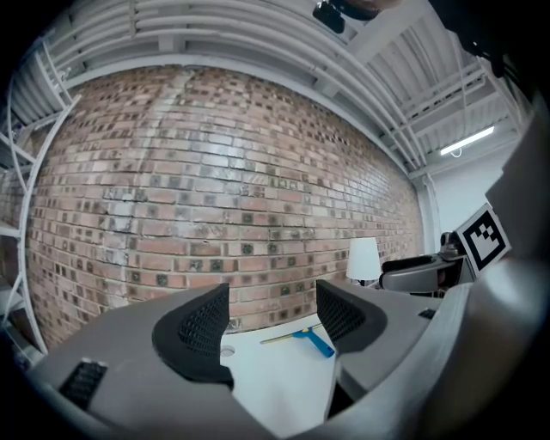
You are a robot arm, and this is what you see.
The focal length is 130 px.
how far past the point at x=315, y=249 is the point at x=336, y=119, depth-wise
Report lengths in cm. No need to be exact. Say it as you would aloud.
Answer: forty-one centimetres
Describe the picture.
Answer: A wide-angle view past two dark-padded gripper fingers shows a white surface with a blue and yellow object on it, a white-shaded lamp and a brick wall behind.
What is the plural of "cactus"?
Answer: Cacti or cactuses
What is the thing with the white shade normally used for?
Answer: Giving light
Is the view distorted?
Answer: Yes, by a wide-angle lens
